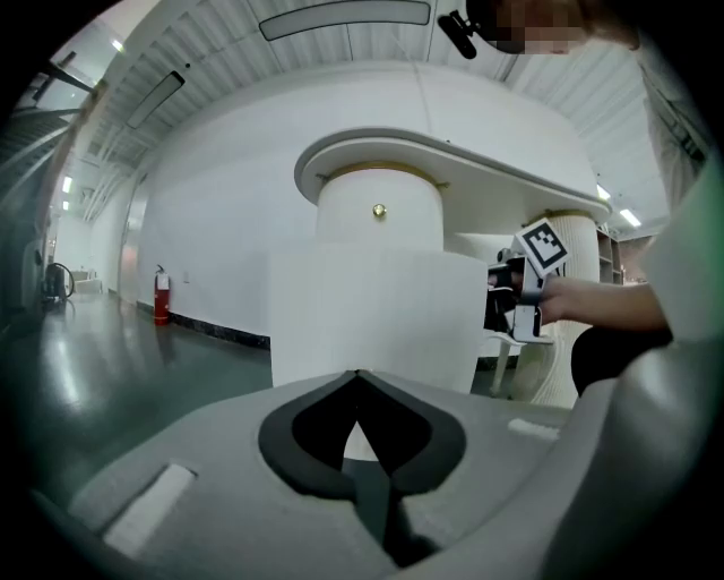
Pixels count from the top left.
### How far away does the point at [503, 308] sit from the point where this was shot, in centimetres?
About 20.5 cm.

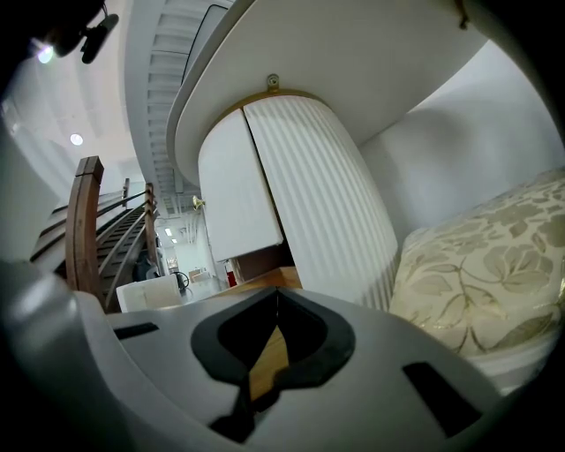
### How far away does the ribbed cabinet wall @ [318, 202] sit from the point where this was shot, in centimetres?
About 14.7 cm.

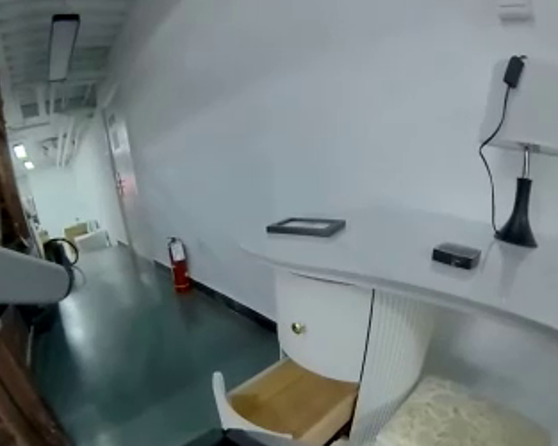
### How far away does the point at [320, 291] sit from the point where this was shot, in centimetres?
About 49.9 cm.

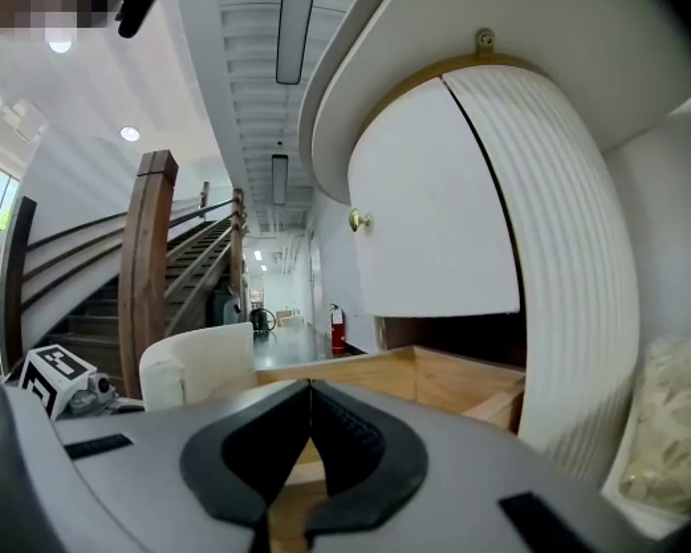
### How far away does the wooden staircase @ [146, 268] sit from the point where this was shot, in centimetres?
About 59.4 cm.

